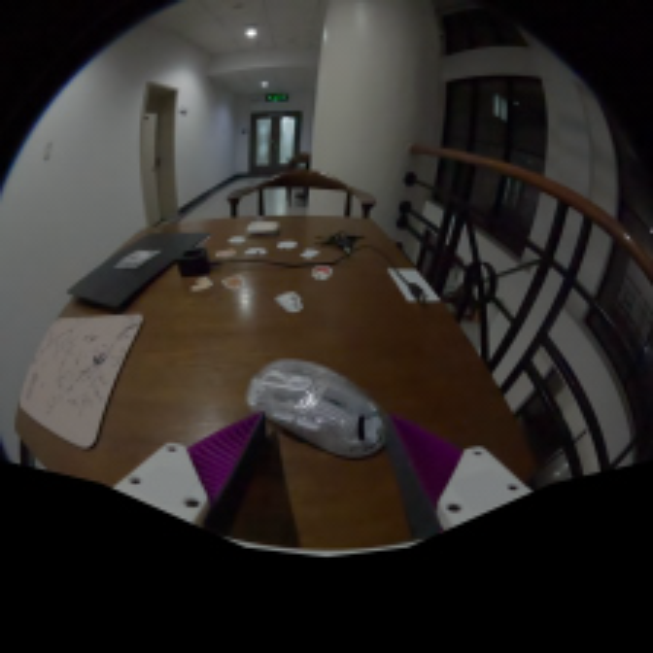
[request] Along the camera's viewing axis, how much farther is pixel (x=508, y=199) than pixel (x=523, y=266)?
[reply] 2.60 meters
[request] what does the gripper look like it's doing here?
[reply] It looks like it's about to grasp, or is just letting go of, the clear plastic-looking object on the table.
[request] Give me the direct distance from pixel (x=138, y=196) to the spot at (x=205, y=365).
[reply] 2.97 meters
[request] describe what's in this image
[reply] A gripper with purple-ribbed fingers is over a wooden table holding a clear plastic-looking object, a dark flat laptop-like item, a pale mat and scattered sticker-like pieces, with a hallway behind and a metal railing on the right.
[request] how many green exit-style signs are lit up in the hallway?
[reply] There is one lit green sign.
